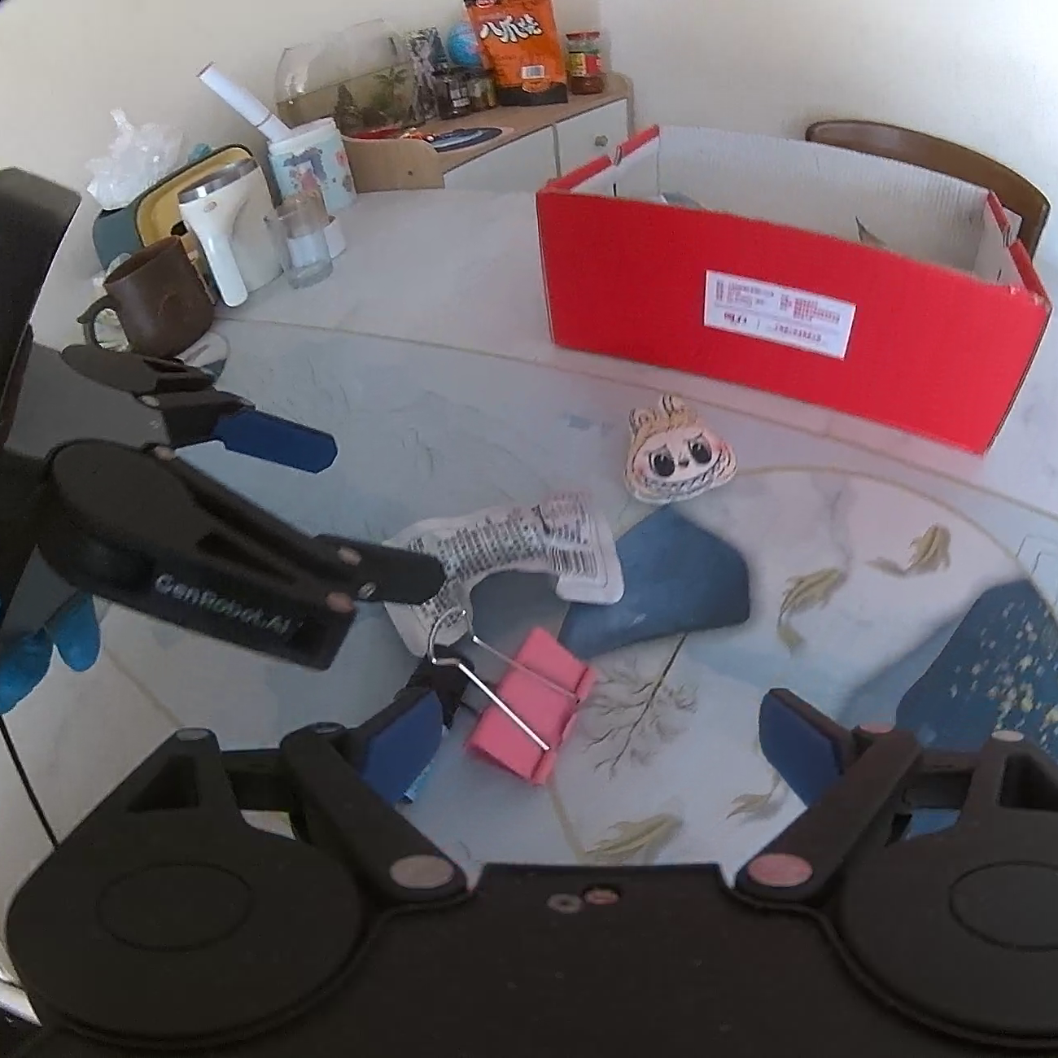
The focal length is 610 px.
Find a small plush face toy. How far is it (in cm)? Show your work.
Position in the image: (677, 464)
Opposite edges: (626, 467), (713, 431)
Apparent size = √((713 − 626)² + (467 − 431)²) = 94 px
True size ≈ 4.4 cm
Distance from the camera = focal length × true size ÷ apparent size = 610 × 4.4 ÷ 94 = 28.6 cm
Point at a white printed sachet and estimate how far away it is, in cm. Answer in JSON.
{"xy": [518, 554], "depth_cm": 25.3}
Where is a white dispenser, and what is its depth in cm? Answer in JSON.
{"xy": [225, 228], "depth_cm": 41.3}
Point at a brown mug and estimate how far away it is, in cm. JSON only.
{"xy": [159, 300], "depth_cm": 39.7}
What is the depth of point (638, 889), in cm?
5.5
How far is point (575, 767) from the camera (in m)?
0.212
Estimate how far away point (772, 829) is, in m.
0.192
